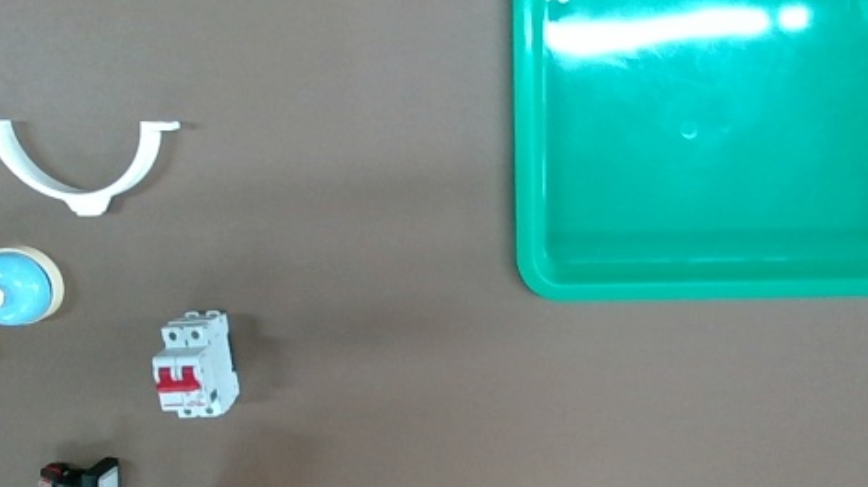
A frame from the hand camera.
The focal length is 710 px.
If each half of the frame held a separate inventory, which half's inventory, right or left, would be missing the breaker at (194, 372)?
right
Sorting detections by x ascending, would the breaker come after or before an object sitting exactly at the image centre?
before
Laying a cloth over one half of the frame, right or left, which half leaves the green tray at (738, 103) covered?
right
